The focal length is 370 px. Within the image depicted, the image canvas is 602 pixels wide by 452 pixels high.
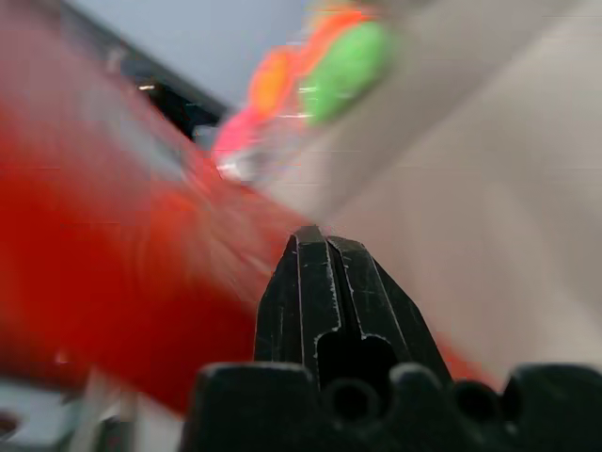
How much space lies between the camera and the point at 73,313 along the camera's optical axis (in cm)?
10.8

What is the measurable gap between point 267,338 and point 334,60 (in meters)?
0.321

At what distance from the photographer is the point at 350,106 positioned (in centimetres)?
32.2

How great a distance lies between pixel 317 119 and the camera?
344mm

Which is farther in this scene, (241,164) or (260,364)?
(241,164)

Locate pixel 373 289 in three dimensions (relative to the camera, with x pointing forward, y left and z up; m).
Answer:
(0.070, -0.014, -0.012)

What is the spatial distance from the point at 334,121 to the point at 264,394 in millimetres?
312

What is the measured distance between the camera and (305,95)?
34.0cm

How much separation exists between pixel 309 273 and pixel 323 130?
0.942ft

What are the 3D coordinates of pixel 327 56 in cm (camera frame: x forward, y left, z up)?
(33.8, -2.8, 15.2)

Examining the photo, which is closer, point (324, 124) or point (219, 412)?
point (219, 412)

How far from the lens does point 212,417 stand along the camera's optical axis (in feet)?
0.140

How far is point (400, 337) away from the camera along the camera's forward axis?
0.201 feet

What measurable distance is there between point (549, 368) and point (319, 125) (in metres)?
0.318

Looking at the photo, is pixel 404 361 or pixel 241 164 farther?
pixel 241 164

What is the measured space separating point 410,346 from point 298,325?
0.019 metres

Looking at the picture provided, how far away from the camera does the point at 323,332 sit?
6.0 cm

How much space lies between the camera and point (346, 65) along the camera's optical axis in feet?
1.078

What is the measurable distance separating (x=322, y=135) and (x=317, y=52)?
8.3 cm

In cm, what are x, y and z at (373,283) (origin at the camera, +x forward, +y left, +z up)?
(7.1, -1.5, -1.2)

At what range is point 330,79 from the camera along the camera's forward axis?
1.076 feet
